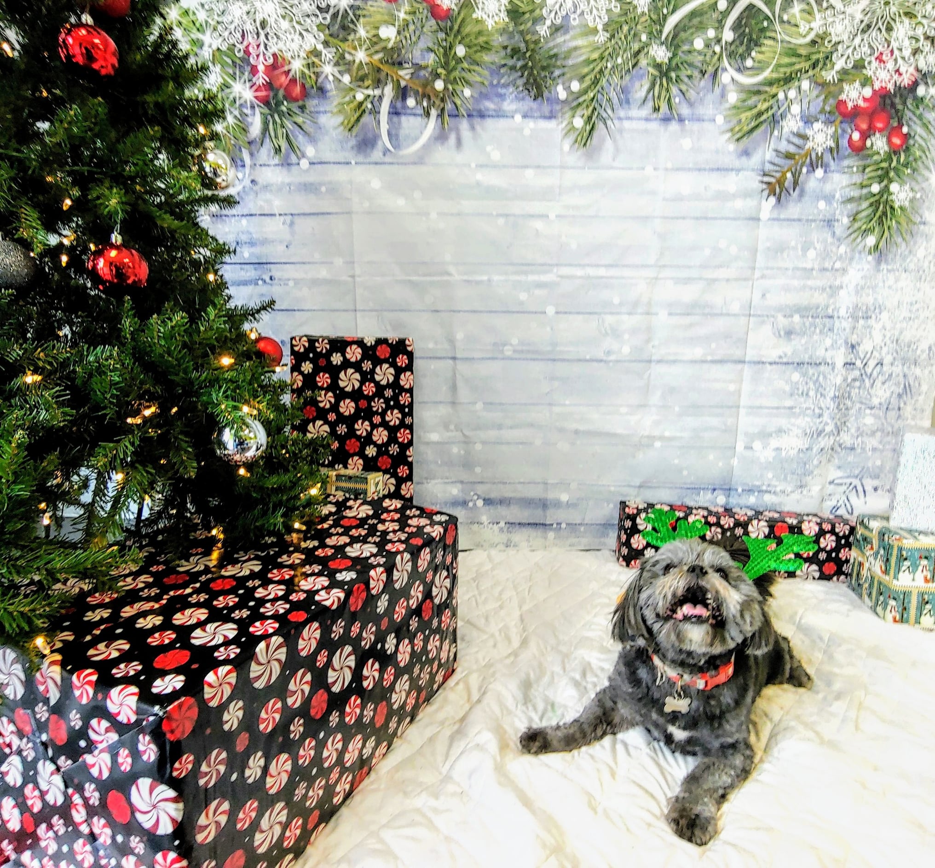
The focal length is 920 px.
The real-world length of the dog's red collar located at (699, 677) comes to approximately 0.1 m.
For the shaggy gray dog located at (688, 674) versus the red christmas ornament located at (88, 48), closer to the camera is the red christmas ornament.
